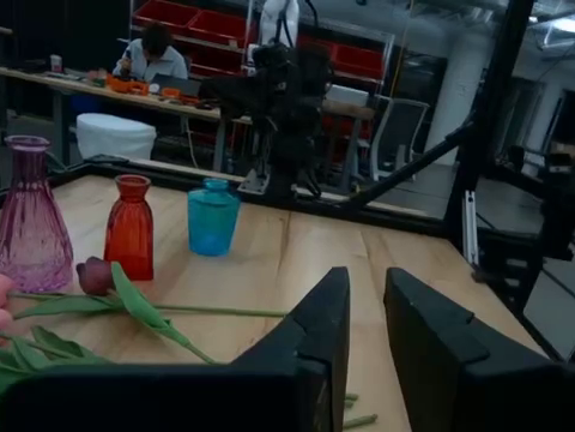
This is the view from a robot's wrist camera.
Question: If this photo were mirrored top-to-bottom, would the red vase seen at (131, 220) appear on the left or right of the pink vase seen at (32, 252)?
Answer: right

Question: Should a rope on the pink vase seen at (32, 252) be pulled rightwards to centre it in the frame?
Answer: yes

